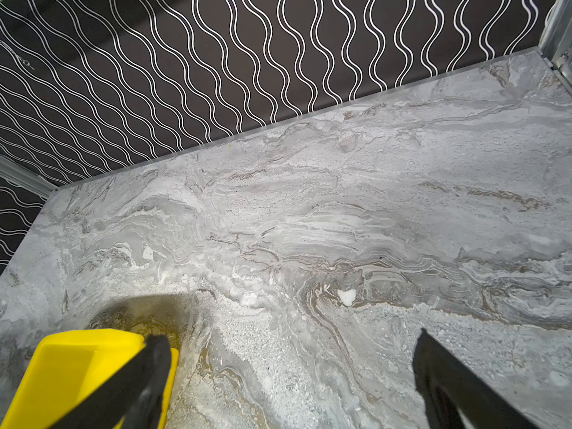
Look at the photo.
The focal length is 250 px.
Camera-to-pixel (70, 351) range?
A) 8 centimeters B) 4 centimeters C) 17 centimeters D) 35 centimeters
D)
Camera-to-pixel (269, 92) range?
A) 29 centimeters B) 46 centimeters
B)
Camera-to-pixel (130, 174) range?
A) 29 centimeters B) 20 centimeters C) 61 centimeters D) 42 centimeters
C)
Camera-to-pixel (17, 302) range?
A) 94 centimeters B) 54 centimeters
B)
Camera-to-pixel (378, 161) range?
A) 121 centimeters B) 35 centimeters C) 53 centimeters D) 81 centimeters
B)
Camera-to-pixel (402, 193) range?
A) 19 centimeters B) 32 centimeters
B)
